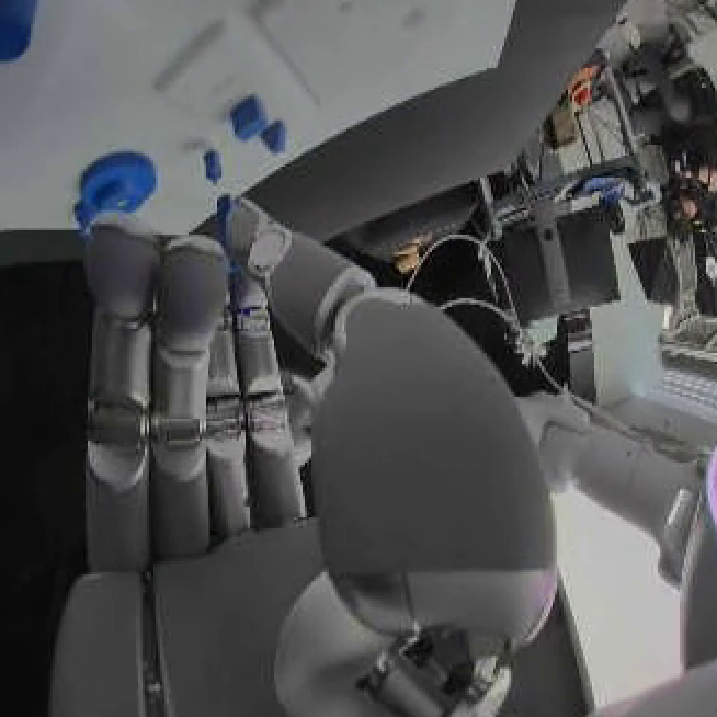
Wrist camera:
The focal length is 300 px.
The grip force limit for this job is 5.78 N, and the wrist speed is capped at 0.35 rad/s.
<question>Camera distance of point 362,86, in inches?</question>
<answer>Roughly 7.8 inches.</answer>
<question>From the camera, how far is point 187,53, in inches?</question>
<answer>About 4.1 inches.</answer>
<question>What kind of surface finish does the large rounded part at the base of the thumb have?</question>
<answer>Smooth, plain and unpatterned.</answer>
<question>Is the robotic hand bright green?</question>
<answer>No, the robotic hand is grey.</answer>
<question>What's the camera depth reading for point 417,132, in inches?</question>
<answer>About 12.6 inches.</answer>
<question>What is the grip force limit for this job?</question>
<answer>The grip force limit is 5.78 N.</answer>
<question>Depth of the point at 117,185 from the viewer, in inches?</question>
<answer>Approximately 5.8 inches.</answer>
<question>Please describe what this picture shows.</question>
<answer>A grey robotic hand with jointed fingers reaches toward a pale surface holding several small blue objects, with a cluttered workspace of equipment and cables to the right.</answer>
